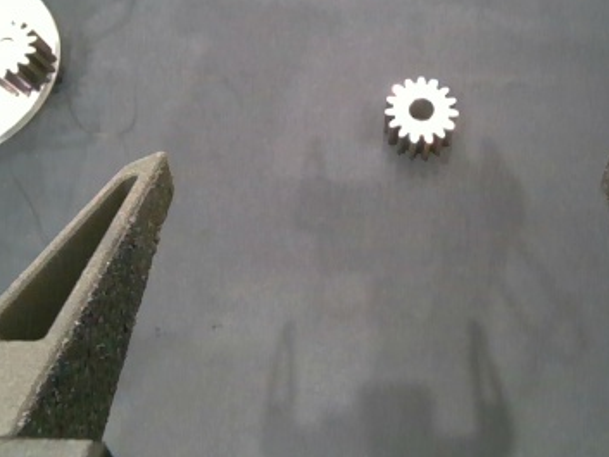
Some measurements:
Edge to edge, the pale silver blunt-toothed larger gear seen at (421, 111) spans 4 centimetres.
